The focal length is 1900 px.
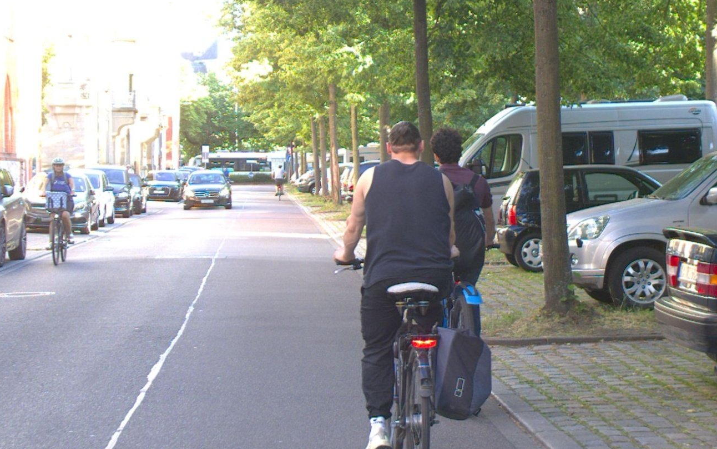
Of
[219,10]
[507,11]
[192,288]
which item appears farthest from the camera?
[219,10]

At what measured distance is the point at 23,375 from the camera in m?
14.1

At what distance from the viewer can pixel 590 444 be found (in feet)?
35.1

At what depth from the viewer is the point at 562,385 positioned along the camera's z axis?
13.5 m

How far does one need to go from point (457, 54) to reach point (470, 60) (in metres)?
0.28

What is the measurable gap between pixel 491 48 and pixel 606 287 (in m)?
9.74

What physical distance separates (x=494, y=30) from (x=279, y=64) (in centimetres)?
3678

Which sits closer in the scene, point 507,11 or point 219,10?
point 507,11

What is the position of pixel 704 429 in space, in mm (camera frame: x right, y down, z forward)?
(2037, 1200, 11279)

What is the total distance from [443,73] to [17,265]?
7.16m

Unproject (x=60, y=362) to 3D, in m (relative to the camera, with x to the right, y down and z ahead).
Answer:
(-2.37, 1.09, 15.13)

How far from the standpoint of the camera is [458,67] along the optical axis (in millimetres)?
28747

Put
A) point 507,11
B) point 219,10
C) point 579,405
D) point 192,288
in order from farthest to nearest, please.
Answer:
1. point 219,10
2. point 507,11
3. point 192,288
4. point 579,405

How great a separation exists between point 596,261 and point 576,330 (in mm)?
2675

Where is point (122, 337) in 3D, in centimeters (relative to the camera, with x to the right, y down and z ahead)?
(-217, 103, 1741)

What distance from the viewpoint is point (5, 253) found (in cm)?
2867

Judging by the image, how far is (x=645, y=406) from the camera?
482 inches

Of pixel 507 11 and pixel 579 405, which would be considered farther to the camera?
pixel 507 11

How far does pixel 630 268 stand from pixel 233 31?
157ft

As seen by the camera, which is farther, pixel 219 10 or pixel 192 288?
pixel 219 10

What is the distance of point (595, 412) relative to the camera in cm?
1201

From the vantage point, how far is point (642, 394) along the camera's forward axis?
13.0 metres

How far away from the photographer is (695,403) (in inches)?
487
